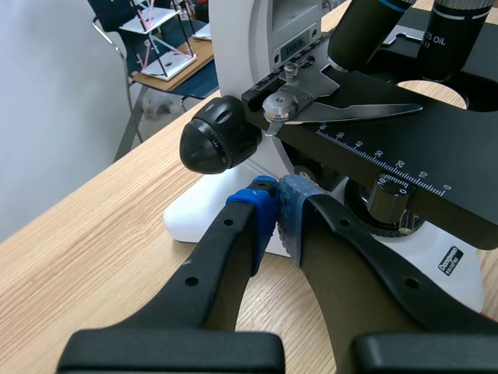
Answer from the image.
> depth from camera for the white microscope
192mm from the camera.
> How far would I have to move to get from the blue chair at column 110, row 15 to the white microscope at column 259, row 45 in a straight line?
It's about 1129mm.
